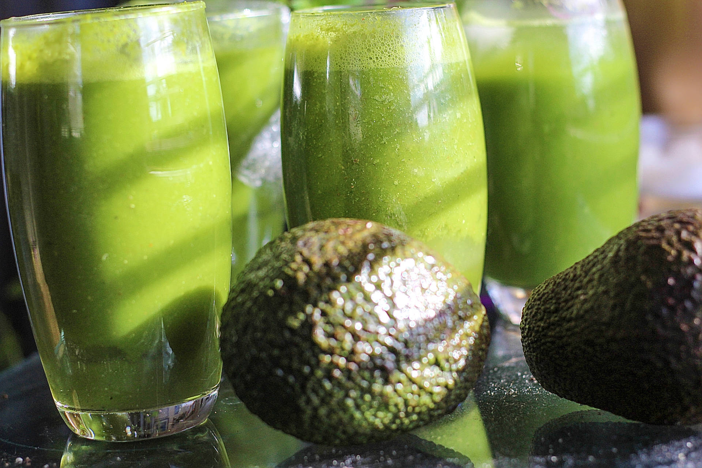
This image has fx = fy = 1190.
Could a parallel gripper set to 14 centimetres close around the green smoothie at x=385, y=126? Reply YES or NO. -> YES
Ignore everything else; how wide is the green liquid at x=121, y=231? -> about 6.9 centimetres
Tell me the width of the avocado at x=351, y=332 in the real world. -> about 8.1 centimetres
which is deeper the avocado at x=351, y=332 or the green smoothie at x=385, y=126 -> the green smoothie
